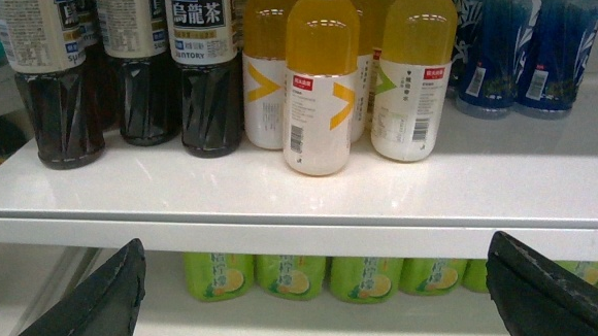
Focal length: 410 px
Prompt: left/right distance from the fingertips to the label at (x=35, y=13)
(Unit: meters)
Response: Left by 0.215 meters.

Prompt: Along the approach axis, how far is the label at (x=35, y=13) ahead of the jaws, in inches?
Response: 10.9 inches.

